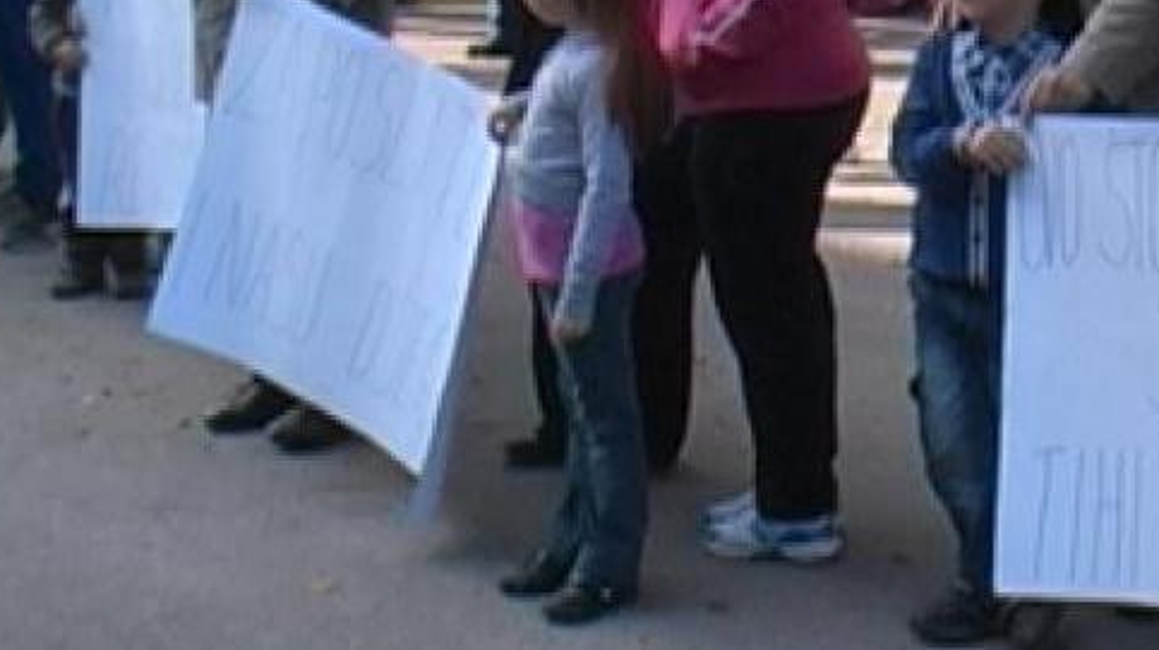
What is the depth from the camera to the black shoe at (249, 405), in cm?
721.1
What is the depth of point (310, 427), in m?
7.027
